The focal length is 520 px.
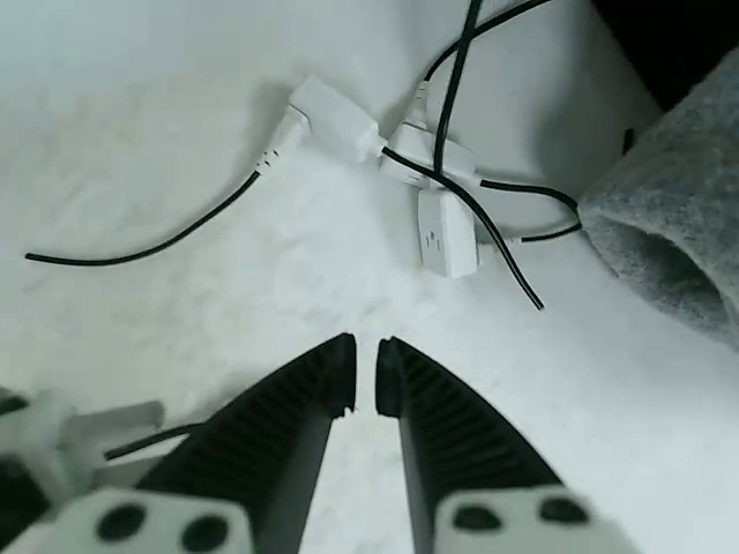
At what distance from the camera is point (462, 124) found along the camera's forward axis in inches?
12.90

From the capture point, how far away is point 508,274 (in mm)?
324

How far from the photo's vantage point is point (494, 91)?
336 millimetres

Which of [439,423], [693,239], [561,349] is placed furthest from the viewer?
[561,349]

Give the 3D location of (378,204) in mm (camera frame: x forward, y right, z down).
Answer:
(308, -1, -43)

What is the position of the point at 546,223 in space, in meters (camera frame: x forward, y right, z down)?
(0.335, 0.107, -0.035)

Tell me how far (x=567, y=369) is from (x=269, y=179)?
21.5cm

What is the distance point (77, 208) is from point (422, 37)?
8.76 inches

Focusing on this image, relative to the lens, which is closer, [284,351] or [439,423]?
[439,423]

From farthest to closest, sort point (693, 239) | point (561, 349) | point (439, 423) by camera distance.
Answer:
point (561, 349) → point (693, 239) → point (439, 423)

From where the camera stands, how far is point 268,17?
0.30 metres

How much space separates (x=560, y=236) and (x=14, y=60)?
32.5 cm

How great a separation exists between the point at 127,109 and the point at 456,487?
10.80 inches

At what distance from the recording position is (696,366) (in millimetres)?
352

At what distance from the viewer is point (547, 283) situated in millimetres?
331

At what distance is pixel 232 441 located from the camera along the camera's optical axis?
94 millimetres

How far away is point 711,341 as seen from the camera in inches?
14.07

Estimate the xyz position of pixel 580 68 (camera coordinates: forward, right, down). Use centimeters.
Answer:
(35.5, 13.6, -14.2)

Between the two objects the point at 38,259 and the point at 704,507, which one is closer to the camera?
the point at 38,259

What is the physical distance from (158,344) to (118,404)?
3.5cm

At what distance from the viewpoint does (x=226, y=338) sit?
279mm

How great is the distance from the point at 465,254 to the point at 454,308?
0.04 meters

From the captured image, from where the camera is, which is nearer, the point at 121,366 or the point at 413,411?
the point at 413,411
